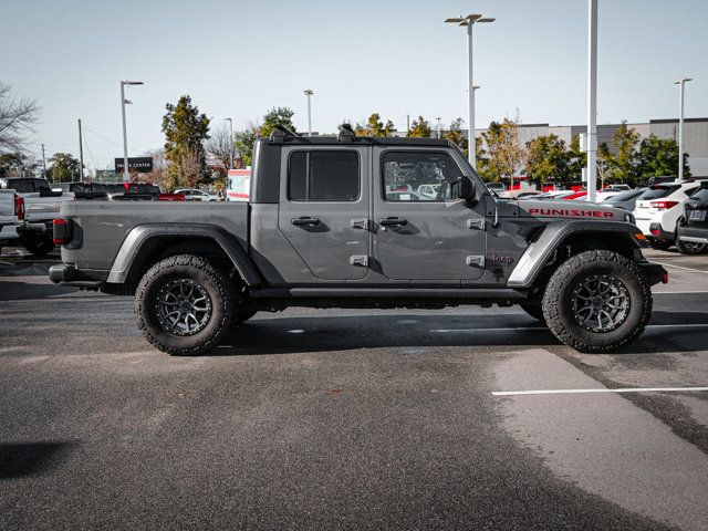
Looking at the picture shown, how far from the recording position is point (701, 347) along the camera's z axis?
23.0ft

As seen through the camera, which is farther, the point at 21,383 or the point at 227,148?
the point at 227,148

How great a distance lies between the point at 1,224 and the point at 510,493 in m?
13.7

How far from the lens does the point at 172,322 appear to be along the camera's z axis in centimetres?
682

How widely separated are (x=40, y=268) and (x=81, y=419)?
11.1 meters

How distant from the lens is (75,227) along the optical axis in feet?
22.2

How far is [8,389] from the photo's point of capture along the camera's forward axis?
5.68 m

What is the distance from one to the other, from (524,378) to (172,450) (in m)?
3.00

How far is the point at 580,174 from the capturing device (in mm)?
50719

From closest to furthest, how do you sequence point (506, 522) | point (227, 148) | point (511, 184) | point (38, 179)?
point (506, 522)
point (38, 179)
point (511, 184)
point (227, 148)

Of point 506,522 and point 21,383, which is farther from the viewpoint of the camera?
point 21,383

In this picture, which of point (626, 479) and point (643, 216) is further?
point (643, 216)

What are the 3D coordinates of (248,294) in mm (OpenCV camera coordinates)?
(-1034, 287, 6973)

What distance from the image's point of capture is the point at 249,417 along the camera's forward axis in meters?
4.95

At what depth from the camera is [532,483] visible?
12.4 ft

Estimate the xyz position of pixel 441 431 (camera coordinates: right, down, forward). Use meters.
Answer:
(0.57, 1.08, 4.60)

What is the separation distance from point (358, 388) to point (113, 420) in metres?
1.86

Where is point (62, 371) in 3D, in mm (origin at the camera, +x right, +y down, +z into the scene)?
(-2568, 931, 6277)

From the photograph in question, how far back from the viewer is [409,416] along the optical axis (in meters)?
4.95

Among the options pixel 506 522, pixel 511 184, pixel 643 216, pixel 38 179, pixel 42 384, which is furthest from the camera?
pixel 511 184

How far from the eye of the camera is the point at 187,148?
57031 mm

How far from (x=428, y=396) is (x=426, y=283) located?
5.19ft

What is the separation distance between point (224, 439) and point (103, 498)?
0.99 m
